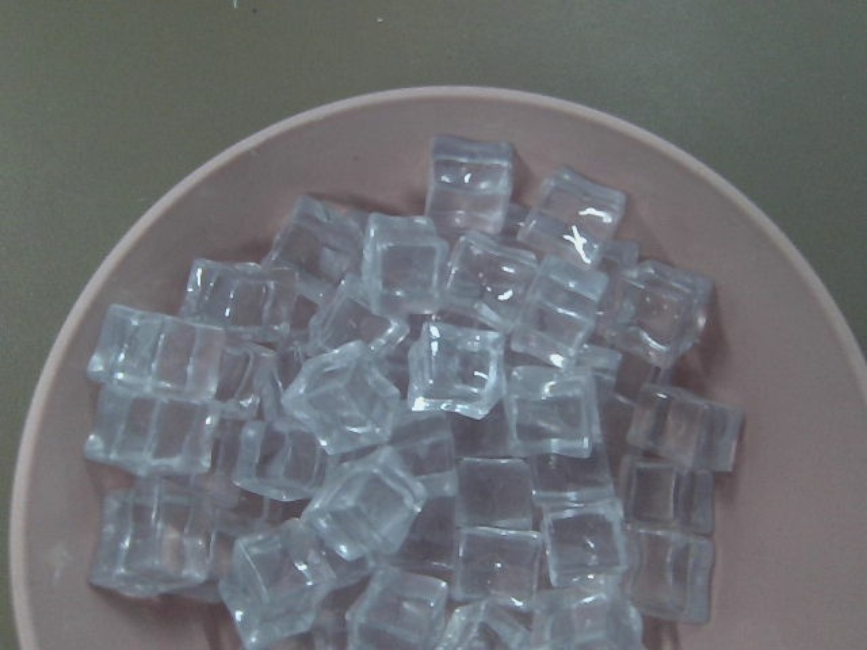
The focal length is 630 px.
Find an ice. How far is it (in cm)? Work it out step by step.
Location: (398, 615)
Edges: (350, 608), (445, 608)
Size in the image = 445 - 350 = 95 px
True size: about 2.8 cm
Depth = focal length * true size / size in the image = 630 * 2.8 / 95 = 18.6 cm
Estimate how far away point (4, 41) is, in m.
0.29
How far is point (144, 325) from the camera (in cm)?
16.2
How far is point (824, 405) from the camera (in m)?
0.16
